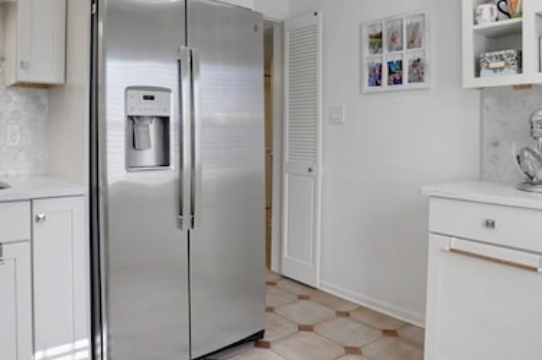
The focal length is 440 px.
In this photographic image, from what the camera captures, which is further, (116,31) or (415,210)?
(415,210)

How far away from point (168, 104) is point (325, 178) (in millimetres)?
1664

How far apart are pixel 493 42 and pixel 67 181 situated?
2.33 meters

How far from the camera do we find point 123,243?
6.54 feet

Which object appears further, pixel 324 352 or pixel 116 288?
pixel 324 352

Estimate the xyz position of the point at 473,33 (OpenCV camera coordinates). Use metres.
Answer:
(0.99, -0.73, 2.25)

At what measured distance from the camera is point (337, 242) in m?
3.40

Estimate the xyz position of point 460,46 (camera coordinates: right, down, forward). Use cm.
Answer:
(110, -79, 265)

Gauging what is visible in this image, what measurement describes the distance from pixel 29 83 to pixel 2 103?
0.31 metres

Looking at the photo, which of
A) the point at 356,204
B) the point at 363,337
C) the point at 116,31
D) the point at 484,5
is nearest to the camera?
the point at 116,31

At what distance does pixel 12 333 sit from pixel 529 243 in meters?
2.16

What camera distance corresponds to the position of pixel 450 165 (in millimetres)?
2749

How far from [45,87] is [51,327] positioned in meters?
1.28

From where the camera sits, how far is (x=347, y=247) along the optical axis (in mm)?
3335

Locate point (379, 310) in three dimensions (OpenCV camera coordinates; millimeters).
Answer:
(718, 870, 3159)

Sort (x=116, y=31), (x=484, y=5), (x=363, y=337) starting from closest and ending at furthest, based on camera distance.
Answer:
1. (x=116, y=31)
2. (x=484, y=5)
3. (x=363, y=337)

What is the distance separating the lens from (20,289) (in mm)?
1847

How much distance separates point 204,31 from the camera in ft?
7.14

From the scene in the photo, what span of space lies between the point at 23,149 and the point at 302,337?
1942 millimetres

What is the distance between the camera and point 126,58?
192 centimetres

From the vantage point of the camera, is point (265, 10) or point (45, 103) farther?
point (265, 10)

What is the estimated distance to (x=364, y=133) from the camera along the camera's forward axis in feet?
10.4

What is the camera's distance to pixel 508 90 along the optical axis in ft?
8.04
